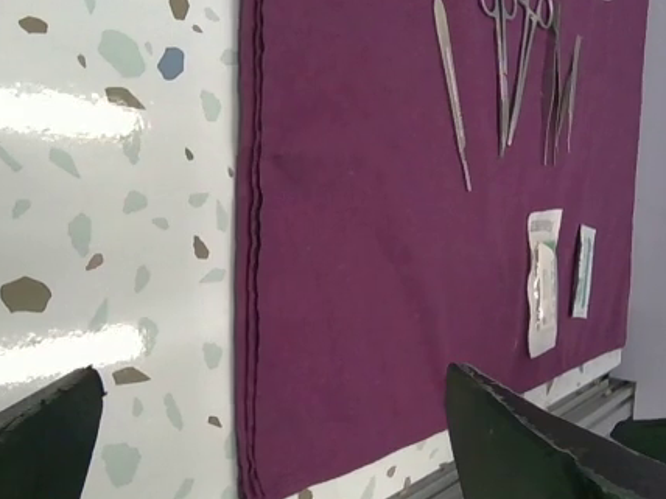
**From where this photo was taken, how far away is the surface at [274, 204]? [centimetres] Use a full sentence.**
The depth of the surface at [274, 204] is 30.8 cm.

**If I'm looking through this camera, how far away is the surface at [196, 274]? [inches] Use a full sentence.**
The surface at [196, 274] lies at roughly 11.1 in from the camera.

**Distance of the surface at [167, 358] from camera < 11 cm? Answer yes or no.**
no

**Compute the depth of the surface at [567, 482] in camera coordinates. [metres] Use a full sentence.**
From where the picture was taken, the surface at [567, 482] is about 0.083 m away.

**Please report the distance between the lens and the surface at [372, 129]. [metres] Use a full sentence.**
In camera coordinates, the surface at [372, 129] has a depth of 0.364 m.

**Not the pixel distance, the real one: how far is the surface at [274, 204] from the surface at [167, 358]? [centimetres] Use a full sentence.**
In the real scene, the surface at [274, 204] and the surface at [167, 358] are separated by 9.3 cm, point to point.

